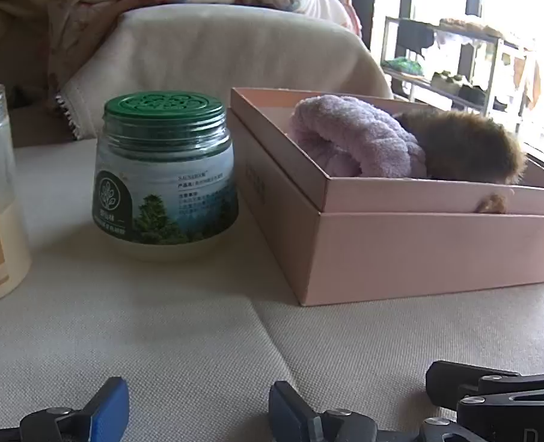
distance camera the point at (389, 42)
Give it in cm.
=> About 266.0 centimeters.
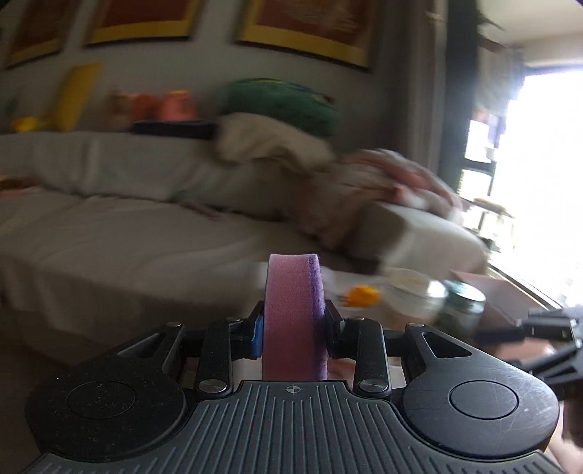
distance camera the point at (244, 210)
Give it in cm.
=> About 103.8 centimeters.
